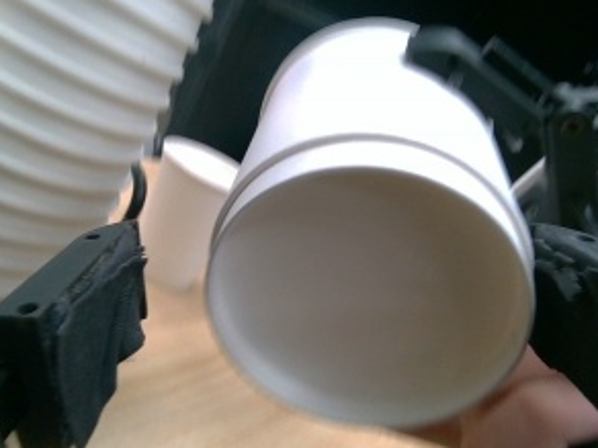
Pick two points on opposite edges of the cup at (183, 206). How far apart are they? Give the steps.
Physical size ≈ 12.8 cm
Endpoints: (159, 282), (203, 146)
Size in pixels = √((203 − 159)² + (282 − 146)²) = 143 px
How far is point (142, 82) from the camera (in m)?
0.17
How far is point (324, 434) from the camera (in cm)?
32.4
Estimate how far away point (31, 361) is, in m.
0.07
